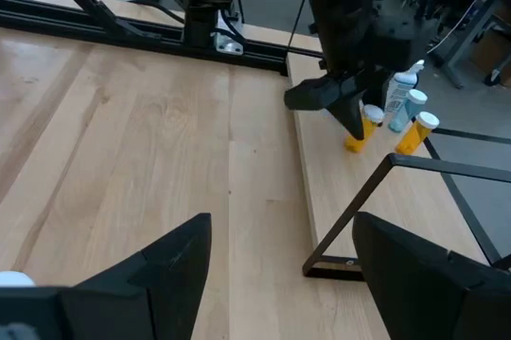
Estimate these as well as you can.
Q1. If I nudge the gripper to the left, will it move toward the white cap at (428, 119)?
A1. no

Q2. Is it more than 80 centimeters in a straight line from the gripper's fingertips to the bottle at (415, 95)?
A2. no

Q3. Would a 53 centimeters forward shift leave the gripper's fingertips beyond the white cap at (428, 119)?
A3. yes

